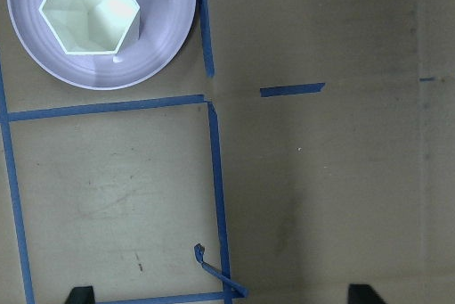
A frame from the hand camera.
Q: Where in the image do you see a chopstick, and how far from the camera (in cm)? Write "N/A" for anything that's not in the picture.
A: N/A
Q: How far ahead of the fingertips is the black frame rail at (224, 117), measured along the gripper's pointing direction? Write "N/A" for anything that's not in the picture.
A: N/A
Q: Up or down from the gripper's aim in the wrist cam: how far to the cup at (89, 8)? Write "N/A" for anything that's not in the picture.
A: up: 17.2 cm
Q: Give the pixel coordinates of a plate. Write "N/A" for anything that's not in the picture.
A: (166, 43)
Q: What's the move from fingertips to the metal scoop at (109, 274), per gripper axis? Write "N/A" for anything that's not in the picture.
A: N/A
